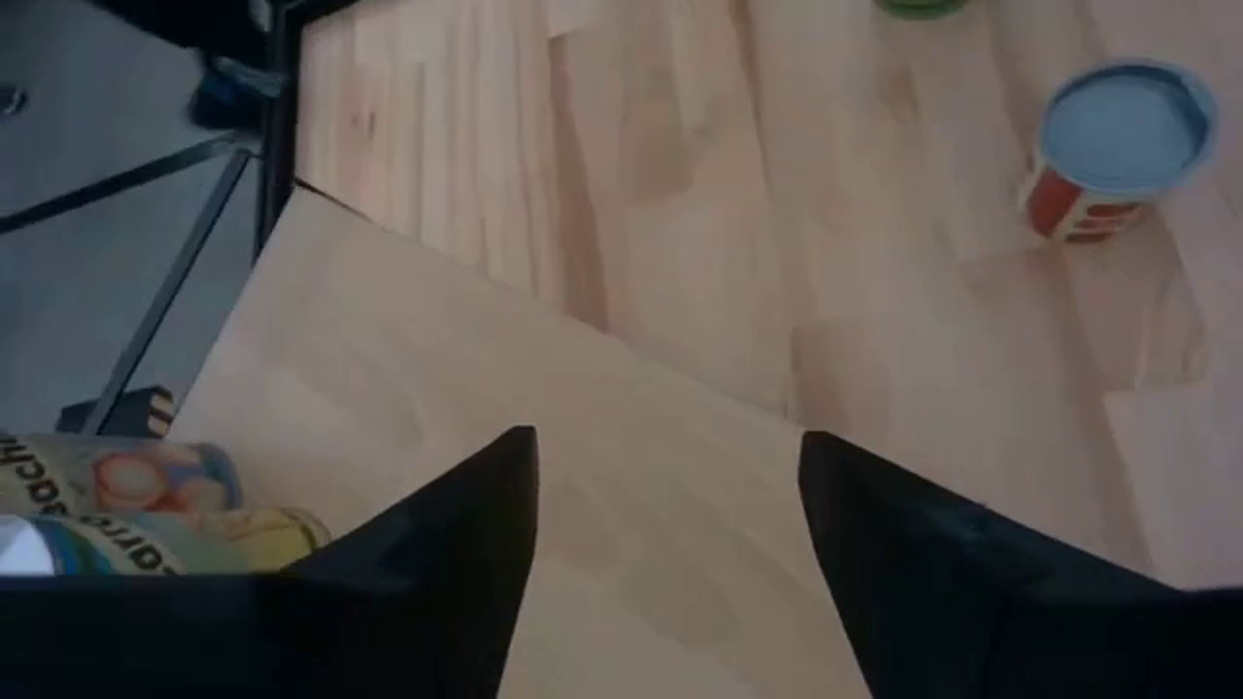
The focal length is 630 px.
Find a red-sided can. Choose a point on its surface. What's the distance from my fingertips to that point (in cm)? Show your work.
Where the fingertips would meet: pixel (684, 465), depth ≈ 11.0 cm
Red-sided can: pixel (1108, 144), depth ≈ 27.8 cm
Forward = object depth − fingertip depth = 27.8 − 11.0 = 16.8 cm
Right of the fingertips ≈ 20.5 cm
Down from the fingertips ≈ -11.3 cm
Total distance = √(forward² + right² + down²) = √(16.8² + 20.5² + (-11.3)²) = 28.8 cm
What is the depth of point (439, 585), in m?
0.061
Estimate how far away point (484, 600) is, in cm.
7.5
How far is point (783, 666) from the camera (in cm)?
19.1
